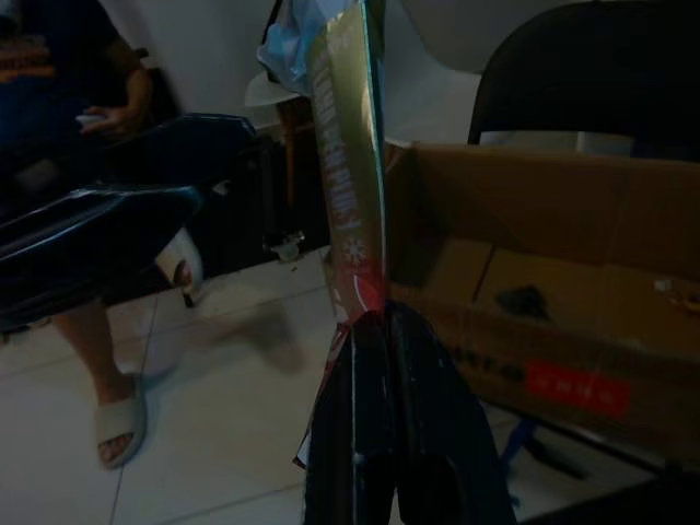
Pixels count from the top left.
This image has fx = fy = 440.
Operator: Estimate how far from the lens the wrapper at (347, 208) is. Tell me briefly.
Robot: Somewhere near 4.8 inches.
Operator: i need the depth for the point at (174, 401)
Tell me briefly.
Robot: Looks like 40.4 inches.
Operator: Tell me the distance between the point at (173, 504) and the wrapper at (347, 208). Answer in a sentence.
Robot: It comes to 37.0 inches.
